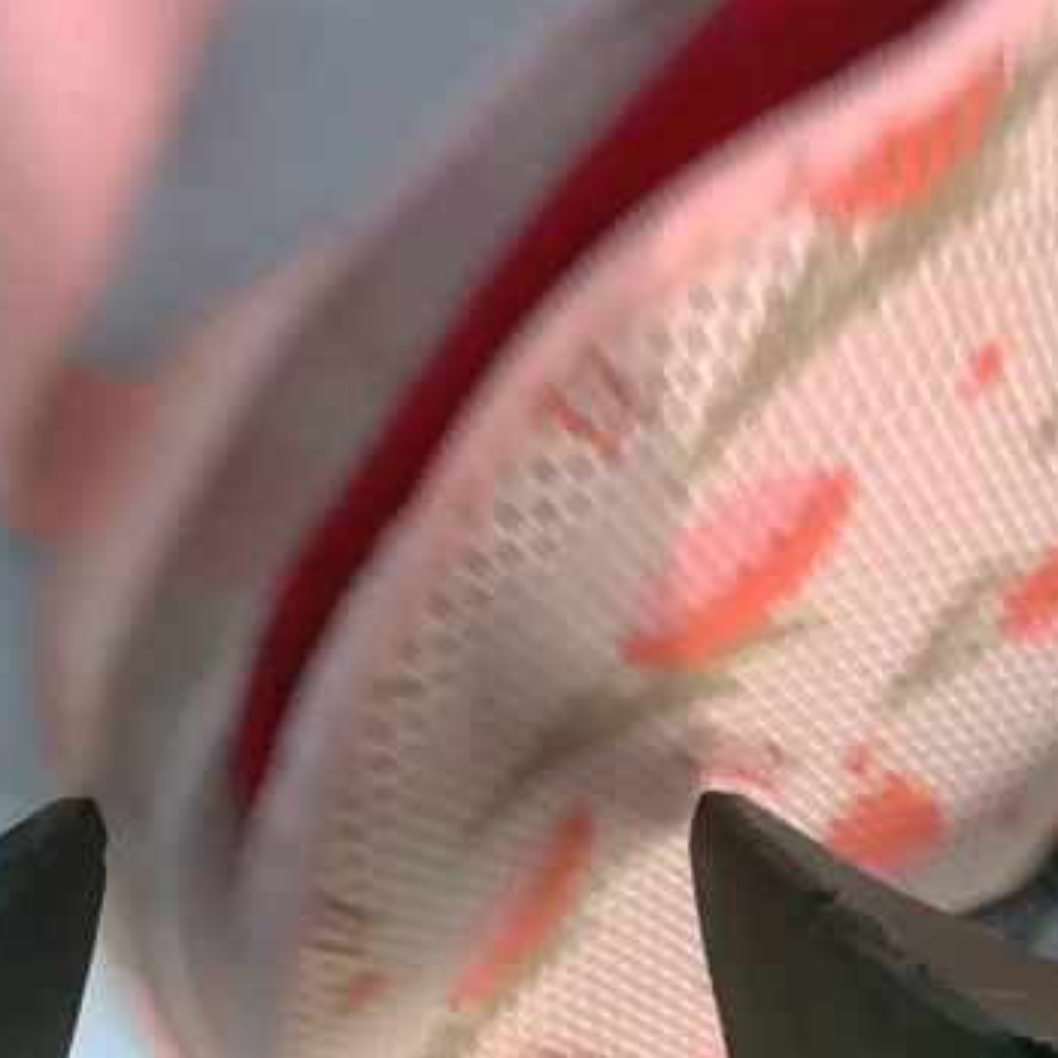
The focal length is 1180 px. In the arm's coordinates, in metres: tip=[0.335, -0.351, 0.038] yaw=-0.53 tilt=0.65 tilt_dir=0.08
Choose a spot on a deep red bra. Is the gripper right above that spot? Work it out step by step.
Deep red bra: at (635, 168)
Spot straight below the gripper: (399, 802)
Offset right in the image ≈ 0.025 m
Offset up in the image ≈ 0.074 m
Image right, in the arm's axes = (cos(yaw), sin(yaw)) = (cos(-0.53), sin(-0.53)) = (0.863, -0.506)
Image up, in the arm's axes = (-sin(yaw), cos(yaw)) = (0.506, 0.863)
Move = offset right × image right + offset up × image up = 0.025 × (0.863, -0.506) + 0.074 × (0.506, 0.863) = (0.059, 0.051) m
Target = tip + move = (0.335, -0.351) + (0.059, 0.051) = (0.394, -0.300) m
Length of the move = √(0.059² + 0.051²) = 0.078 m
Lined up (within 0.02 m)? 0.078 ≥ 0.02, so no
